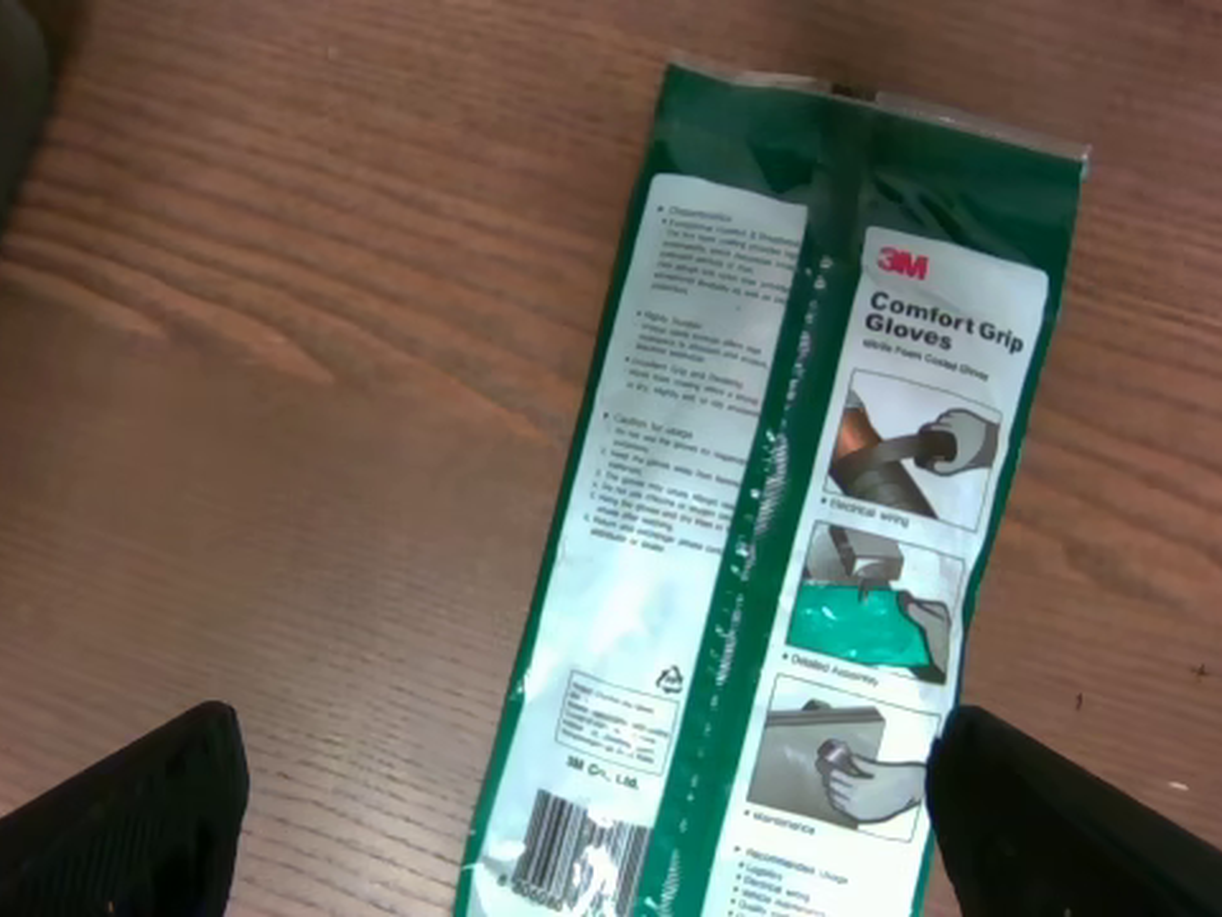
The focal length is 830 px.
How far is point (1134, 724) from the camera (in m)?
0.254
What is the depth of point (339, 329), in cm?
27.5
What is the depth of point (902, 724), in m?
0.244
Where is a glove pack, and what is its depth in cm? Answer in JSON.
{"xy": [828, 383], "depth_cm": 25.1}
